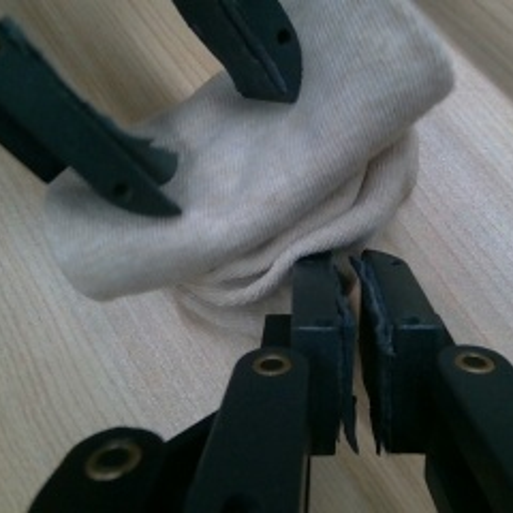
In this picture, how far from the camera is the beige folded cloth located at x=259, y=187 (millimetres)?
88 mm

